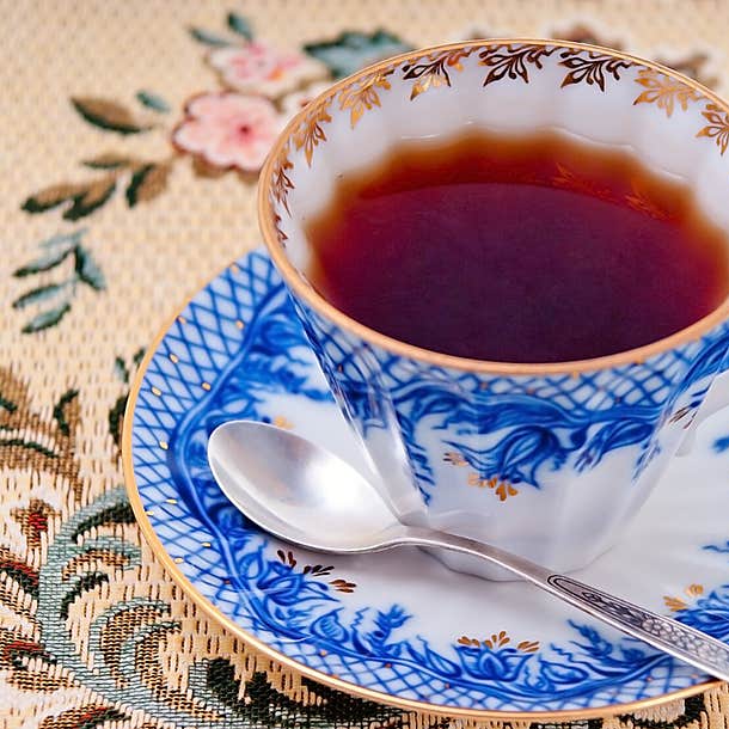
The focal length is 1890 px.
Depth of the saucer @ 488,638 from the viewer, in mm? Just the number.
328
